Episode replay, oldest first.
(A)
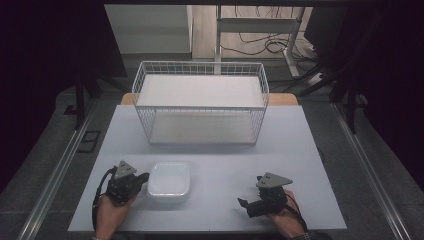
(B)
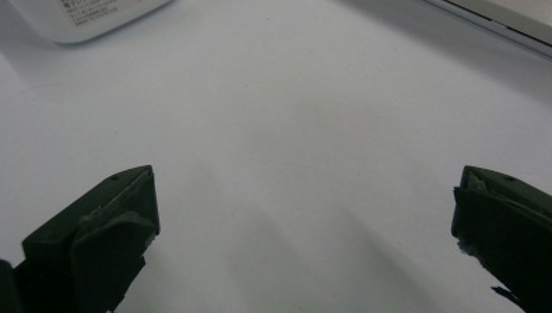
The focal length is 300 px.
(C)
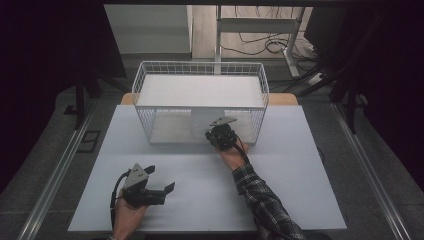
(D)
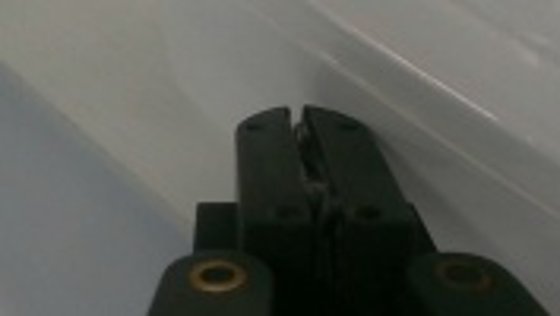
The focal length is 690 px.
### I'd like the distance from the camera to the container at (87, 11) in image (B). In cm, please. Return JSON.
{"value_cm": 18.4}

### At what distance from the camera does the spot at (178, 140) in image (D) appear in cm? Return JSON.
{"value_cm": 15.0}

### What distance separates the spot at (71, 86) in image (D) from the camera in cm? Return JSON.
{"value_cm": 15.8}

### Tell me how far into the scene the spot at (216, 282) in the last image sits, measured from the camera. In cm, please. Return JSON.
{"value_cm": 7.2}

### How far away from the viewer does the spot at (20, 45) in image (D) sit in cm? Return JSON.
{"value_cm": 16.4}

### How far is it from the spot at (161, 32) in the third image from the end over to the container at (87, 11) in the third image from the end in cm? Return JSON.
{"value_cm": 4.3}

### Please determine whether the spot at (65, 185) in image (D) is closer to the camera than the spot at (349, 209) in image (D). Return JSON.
{"value": false}

